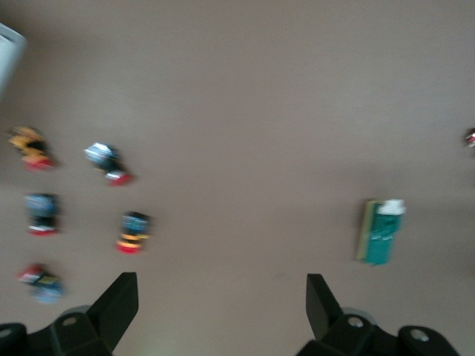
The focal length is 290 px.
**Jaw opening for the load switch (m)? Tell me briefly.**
Best guess: 0.063 m.

